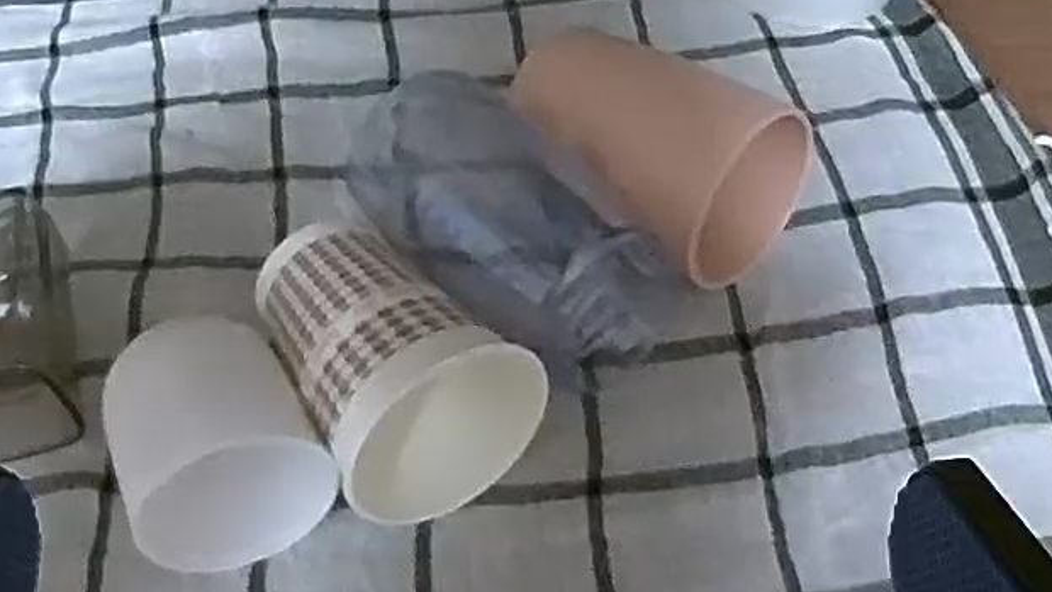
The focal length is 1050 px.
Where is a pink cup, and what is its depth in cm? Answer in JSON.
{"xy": [669, 158], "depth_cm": 35.7}
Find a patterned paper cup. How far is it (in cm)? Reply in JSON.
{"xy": [406, 380], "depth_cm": 29.6}
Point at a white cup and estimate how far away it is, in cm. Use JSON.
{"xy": [211, 448], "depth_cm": 28.9}
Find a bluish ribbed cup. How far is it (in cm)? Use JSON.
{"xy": [499, 217], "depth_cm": 34.9}
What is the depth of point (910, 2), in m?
0.493
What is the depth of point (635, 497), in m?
0.333
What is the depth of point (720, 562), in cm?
31.3
